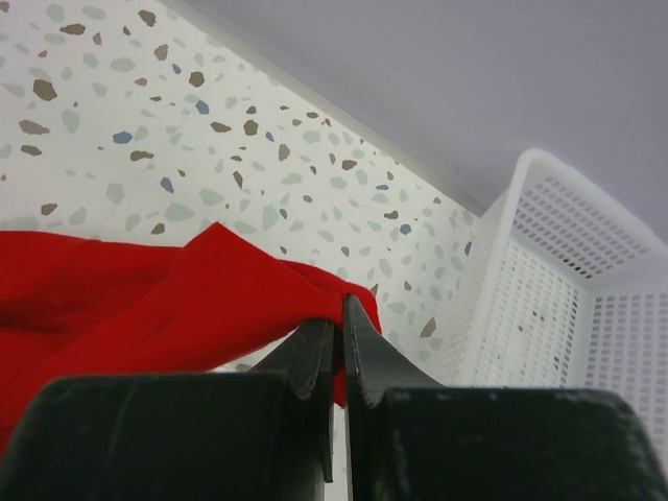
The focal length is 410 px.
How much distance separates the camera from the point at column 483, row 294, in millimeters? 349 millimetres.
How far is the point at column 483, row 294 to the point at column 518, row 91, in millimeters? 204 millimetres.
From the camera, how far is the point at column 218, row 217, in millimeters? 378 millimetres.
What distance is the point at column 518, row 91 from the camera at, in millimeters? 394 millimetres.
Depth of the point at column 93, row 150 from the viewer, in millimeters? 350 millimetres.
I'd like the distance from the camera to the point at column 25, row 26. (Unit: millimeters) 356 millimetres.
